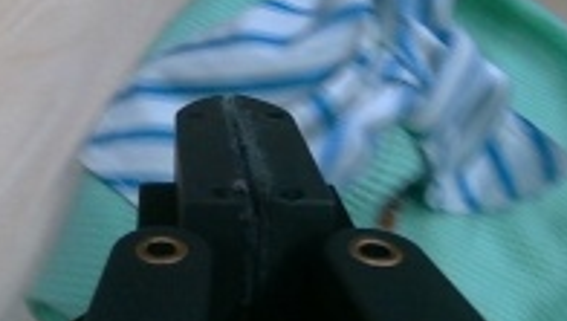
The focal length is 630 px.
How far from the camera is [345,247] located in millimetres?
75

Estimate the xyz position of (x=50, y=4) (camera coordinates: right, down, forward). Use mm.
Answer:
(-83, -56, 211)

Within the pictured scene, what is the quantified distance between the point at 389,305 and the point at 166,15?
17.3 centimetres

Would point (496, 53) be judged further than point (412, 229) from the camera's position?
Yes

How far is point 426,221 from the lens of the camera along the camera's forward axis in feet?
0.638

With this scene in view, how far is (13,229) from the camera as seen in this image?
0.568ft

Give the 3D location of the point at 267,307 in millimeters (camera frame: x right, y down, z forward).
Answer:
(-2, 18, 80)

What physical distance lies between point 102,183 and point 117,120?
2.1 centimetres

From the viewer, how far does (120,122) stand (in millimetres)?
188

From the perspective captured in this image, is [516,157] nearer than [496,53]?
Yes

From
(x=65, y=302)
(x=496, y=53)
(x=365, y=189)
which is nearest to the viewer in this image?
(x=65, y=302)

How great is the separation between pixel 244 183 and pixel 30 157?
12.5cm

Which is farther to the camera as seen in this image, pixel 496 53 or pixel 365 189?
pixel 496 53

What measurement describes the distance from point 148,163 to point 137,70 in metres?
0.036

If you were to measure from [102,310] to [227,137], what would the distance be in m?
0.037

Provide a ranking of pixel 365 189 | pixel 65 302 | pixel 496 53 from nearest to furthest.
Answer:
pixel 65 302, pixel 365 189, pixel 496 53

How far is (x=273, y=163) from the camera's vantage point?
0.282ft

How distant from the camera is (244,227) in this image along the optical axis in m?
0.078

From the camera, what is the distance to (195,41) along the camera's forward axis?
194 millimetres

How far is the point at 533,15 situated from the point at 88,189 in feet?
0.543

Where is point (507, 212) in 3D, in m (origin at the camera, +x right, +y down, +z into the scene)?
(0.065, 0.015, 0.202)

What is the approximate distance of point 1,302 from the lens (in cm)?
16.4

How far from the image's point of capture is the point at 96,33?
20.9 cm
